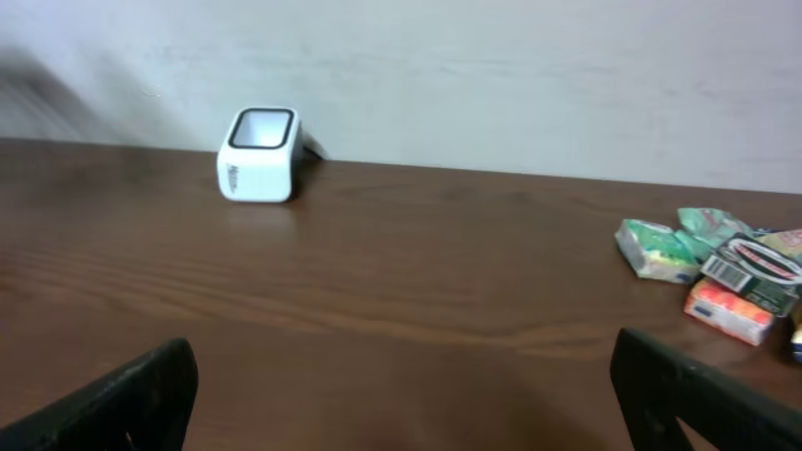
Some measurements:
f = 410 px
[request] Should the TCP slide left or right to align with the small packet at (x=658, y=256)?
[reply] The side of the gripper that the small packet at (x=658, y=256) is on is the right.
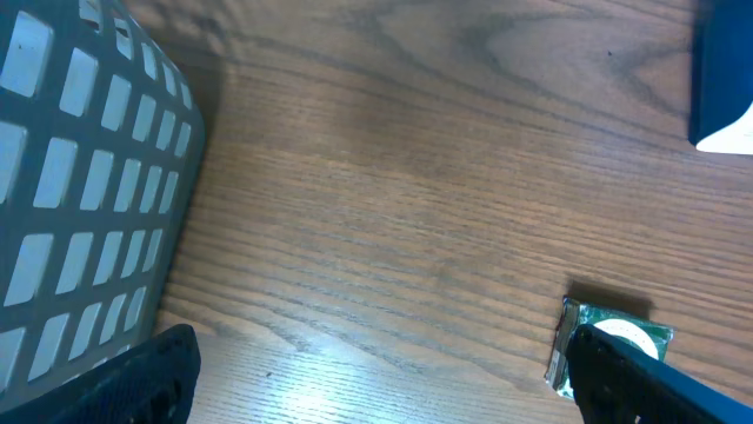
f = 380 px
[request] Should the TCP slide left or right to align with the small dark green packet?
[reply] The side of the gripper that the small dark green packet is on is the right.
